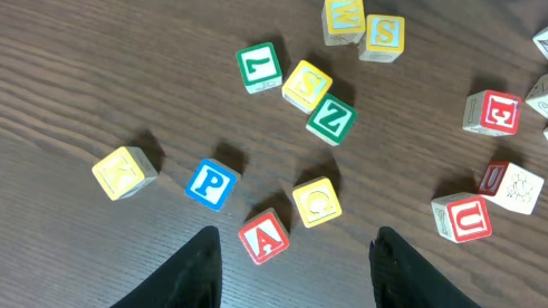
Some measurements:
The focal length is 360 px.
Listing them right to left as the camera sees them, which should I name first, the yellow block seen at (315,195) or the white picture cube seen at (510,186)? the white picture cube
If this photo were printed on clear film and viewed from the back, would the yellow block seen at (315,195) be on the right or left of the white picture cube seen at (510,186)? right
